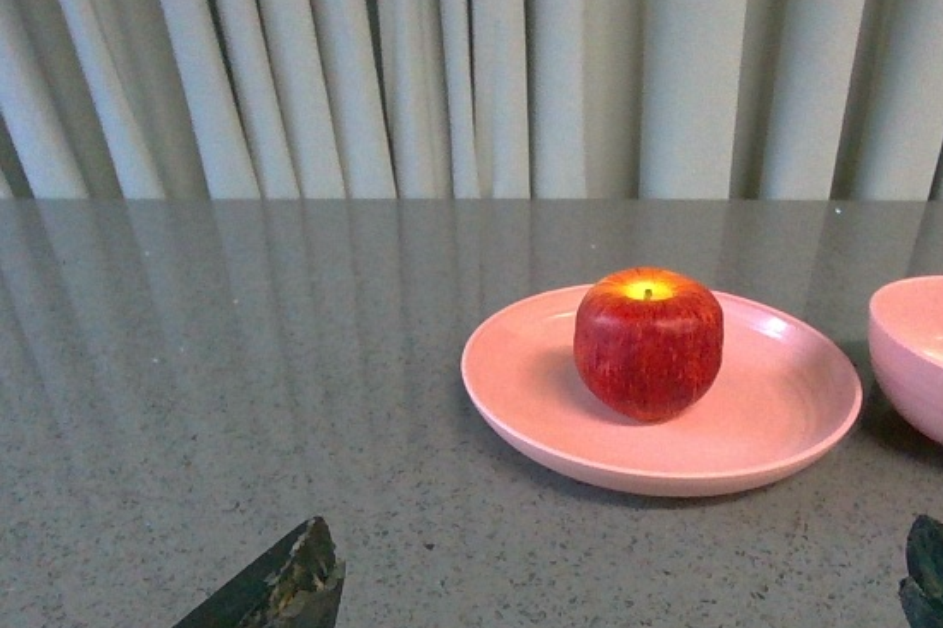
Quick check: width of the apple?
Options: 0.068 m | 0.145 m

0.068 m

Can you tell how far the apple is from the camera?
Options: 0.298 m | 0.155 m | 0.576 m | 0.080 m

0.298 m

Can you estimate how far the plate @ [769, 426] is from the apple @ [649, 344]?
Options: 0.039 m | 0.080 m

0.080 m

